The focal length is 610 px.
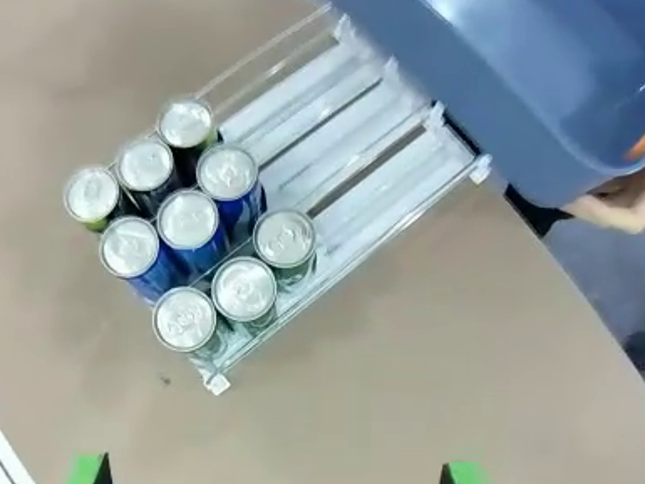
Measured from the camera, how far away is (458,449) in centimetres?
58.2

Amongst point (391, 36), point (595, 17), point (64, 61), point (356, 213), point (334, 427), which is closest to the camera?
point (391, 36)

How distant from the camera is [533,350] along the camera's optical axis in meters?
0.611

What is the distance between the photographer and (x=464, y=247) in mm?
637

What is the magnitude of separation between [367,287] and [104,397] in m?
0.297

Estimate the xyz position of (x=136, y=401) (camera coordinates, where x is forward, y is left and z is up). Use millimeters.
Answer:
(582, 190, -162)

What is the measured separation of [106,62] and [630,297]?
4.960 ft

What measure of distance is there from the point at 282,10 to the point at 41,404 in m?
0.538

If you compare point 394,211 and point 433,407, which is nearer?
point 433,407

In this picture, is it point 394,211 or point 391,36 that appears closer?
point 391,36

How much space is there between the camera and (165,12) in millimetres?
703

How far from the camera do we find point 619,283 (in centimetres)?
159.9

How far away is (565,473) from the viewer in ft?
1.901

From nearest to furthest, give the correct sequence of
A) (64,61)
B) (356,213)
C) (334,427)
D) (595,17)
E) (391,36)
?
(391,36)
(595,17)
(334,427)
(356,213)
(64,61)

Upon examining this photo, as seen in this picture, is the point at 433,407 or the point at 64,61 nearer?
the point at 433,407

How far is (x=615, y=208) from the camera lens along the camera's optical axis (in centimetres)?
38.5

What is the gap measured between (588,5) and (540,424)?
16.27 inches

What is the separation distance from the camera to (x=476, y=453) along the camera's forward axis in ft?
1.909

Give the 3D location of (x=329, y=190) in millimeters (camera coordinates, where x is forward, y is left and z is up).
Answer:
(644, -8, 56)

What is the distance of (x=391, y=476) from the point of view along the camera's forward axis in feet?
1.880

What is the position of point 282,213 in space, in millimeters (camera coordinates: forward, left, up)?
(496, 33, 24)

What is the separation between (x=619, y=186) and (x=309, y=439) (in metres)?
0.376

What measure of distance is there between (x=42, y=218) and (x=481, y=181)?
0.493 metres
